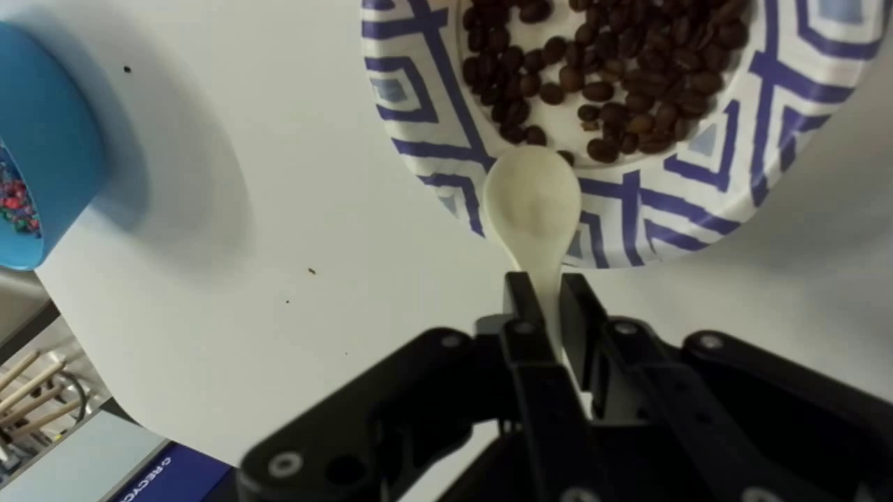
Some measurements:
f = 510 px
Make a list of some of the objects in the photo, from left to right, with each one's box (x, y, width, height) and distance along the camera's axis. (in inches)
1. blue bowl: [0, 24, 106, 246]; 11.5 in
2. patterned paper plate: [362, 0, 529, 268]; 5.3 in
3. brown coffee bean: [520, 73, 21, 25]; 7.4 in
4. brown coffee bean: [523, 49, 23, 24]; 7.3 in
5. brown coffee bean: [525, 126, 22, 20]; 7.8 in
6. brown coffee bean: [539, 82, 25, 23]; 7.4 in
7. brown coffee bean: [543, 36, 24, 29]; 7.1 in
8. brown coffee bean: [574, 24, 23, 22]; 7.0 in
9. brown coffee bean: [577, 105, 23, 16]; 7.3 in
10. brown coffee bean: [582, 82, 33, 20]; 7.0 in
11. brown coffee bean: [587, 139, 32, 25]; 7.4 in
12. brown coffee bean: [600, 102, 29, 23]; 7.1 in
13. brown coffee bean: [625, 93, 30, 20]; 6.9 in
14. brown coffee bean: [626, 113, 29, 21]; 7.0 in
15. brown coffee bean: [703, 44, 27, 29]; 6.3 in
16. brown coffee bean: [716, 20, 33, 30]; 6.1 in

